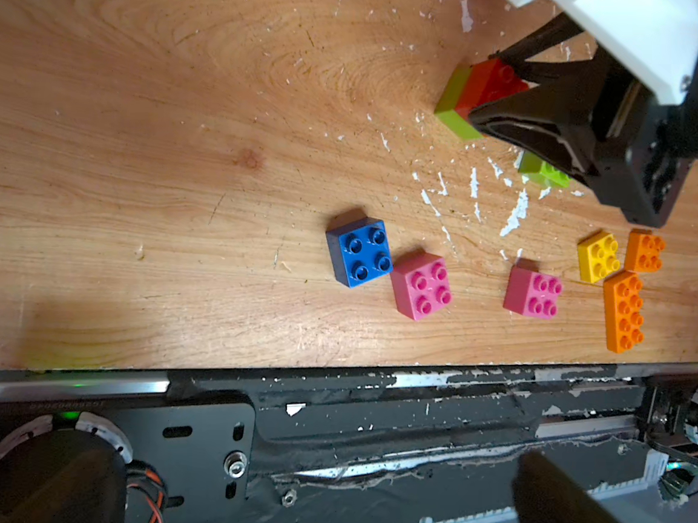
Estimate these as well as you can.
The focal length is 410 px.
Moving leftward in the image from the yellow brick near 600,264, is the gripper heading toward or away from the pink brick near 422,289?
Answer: toward
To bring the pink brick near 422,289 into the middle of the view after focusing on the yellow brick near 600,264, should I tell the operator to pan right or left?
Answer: left
